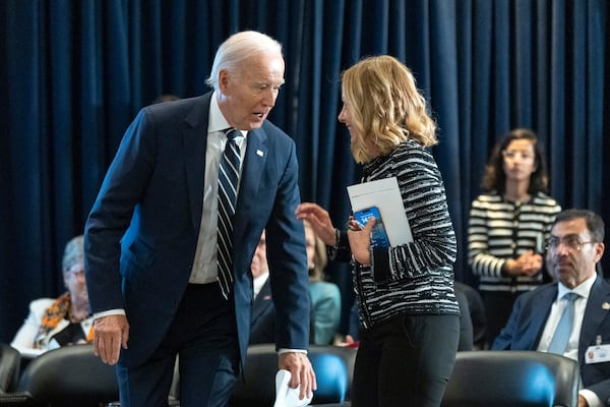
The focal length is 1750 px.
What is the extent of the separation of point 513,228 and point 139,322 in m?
4.66

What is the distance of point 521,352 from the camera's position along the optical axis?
6.29m

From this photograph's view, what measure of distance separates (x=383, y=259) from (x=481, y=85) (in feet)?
19.1

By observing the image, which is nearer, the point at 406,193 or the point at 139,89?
the point at 406,193

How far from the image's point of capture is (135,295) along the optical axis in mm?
5052

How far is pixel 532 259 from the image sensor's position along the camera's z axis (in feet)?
29.9

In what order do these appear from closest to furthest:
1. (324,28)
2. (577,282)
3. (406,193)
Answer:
(406,193) → (577,282) → (324,28)

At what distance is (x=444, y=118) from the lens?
997 centimetres

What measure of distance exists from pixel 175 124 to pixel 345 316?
500 cm

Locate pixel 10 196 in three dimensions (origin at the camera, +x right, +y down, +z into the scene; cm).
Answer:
(-157, -4, 933)

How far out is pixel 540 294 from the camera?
27.3ft

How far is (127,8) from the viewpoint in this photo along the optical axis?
9398 millimetres

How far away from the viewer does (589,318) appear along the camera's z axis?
772 centimetres

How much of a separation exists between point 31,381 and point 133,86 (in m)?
3.29

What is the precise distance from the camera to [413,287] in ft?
15.1

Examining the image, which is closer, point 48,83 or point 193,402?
point 193,402

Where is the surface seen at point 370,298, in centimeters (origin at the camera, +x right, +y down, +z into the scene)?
(18, 26, 472)

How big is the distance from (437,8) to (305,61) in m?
0.87

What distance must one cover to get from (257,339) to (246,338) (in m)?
2.90

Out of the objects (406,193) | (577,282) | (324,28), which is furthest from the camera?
(324,28)

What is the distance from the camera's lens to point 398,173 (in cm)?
459

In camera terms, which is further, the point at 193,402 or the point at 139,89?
the point at 139,89

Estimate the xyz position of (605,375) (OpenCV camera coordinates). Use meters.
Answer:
(1.28, 0.73, 7.44)
